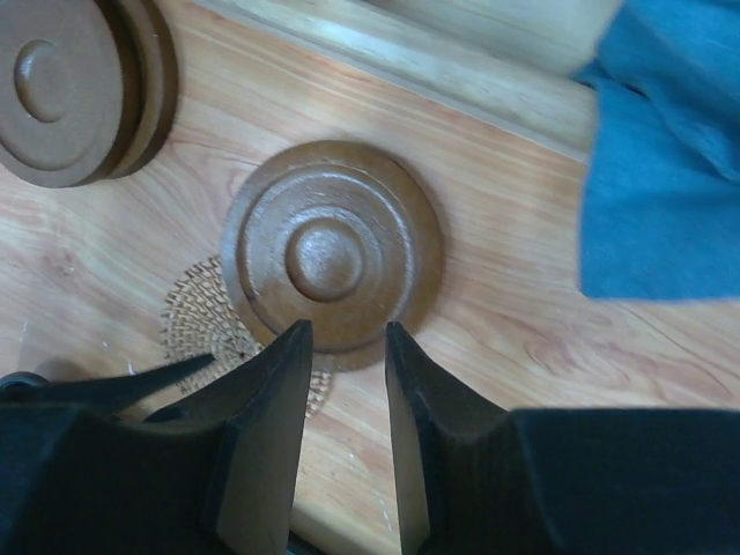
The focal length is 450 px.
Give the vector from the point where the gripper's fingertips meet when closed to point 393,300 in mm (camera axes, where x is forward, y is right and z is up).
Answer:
(59, 19, 8)

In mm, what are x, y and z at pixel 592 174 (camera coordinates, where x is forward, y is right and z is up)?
(124, 63, 28)

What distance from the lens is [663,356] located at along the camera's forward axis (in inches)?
7.44

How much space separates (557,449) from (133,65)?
0.255 m

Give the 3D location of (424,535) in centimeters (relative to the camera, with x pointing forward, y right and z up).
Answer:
(7.3, 1.0, -4.3)

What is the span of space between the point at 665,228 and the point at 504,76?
65mm

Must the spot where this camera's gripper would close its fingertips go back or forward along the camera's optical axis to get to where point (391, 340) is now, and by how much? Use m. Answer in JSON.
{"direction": "back", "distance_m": 0.023}

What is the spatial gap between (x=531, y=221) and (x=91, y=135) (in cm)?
22.2

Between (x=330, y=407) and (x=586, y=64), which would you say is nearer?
(x=586, y=64)

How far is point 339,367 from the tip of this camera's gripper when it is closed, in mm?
74

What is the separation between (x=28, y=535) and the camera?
1.21 inches

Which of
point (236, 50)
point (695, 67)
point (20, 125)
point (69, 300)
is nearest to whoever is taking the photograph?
point (695, 67)

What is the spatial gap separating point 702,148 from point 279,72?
17.6 centimetres

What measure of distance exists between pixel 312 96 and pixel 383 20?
0.073 meters

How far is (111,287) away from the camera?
0.901ft

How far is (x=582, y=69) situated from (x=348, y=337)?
147 millimetres

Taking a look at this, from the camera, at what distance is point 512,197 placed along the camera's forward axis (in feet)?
0.639

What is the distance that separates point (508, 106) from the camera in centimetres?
14.1

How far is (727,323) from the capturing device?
0.588 feet

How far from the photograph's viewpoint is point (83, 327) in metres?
0.289

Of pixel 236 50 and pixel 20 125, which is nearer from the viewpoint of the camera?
pixel 236 50

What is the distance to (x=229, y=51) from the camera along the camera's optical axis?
0.723 feet

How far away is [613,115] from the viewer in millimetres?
125

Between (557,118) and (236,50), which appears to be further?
(236,50)

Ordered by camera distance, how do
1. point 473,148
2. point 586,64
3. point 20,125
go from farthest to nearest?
point 20,125 → point 473,148 → point 586,64

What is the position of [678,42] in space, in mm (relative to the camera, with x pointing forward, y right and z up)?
(113, 79, 59)

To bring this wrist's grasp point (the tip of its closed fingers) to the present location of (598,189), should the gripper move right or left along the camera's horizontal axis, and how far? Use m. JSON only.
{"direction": "right", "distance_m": 0.070}
